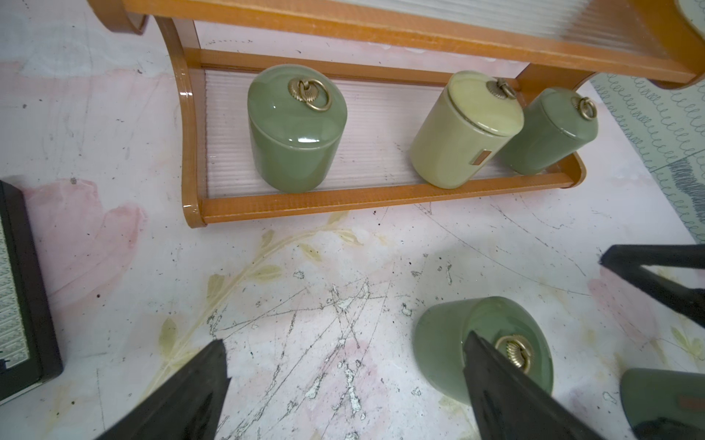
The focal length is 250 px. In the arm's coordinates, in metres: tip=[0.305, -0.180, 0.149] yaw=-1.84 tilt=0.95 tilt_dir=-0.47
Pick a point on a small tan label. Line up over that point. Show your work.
Small tan label: pixel (485, 153)
Where the gripper would land: (306, 348)
Error right in the picture ≈ 0.146 m
Error up in the picture ≈ 0.153 m
Picture right, in the arm's axes = (cos(yaw), sin(yaw)) = (cos(-1.84), sin(-1.84)) = (-0.266, -0.964)
Picture up, in the arm's axes = (-sin(yaw), cos(yaw)) = (0.964, -0.266)
Move = error right × picture right + error up × picture up = 0.146 × (-0.266, -0.964) + 0.153 × (0.964, -0.266) = (0.109, -0.181) m
Goal = tip + move = (0.305, -0.180) + (0.109, -0.181) = (0.414, -0.361) m
Length of the move = √(0.109² + (-0.181)²) = 0.211 m
Already lined up (within 0.02 m)? 0.211 ≥ 0.02, so no
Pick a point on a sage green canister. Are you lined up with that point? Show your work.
Sage green canister: pixel (297, 109)
Where the gripper would land: (306, 348)
Error right in the picture ≈ -0.029 m
Error up in the picture ≈ 0.140 m
Picture right, in the arm's axes = (cos(yaw), sin(yaw)) = (cos(-1.84), sin(-1.84)) = (-0.266, -0.964)
Picture up, in the arm's axes = (-sin(yaw), cos(yaw)) = (0.964, -0.266)
Move = error right × picture right + error up × picture up = -0.029 × (-0.266, -0.964) + 0.140 × (0.964, -0.266) = (0.143, -0.009) m
Goal = tip + move = (0.305, -0.180) + (0.143, -0.009) = (0.448, -0.189) m
Length of the move = √(0.143² + (-0.009)²) = 0.143 m
Lined up (within 0.02 m)? 0.143 ≥ 0.02, so no
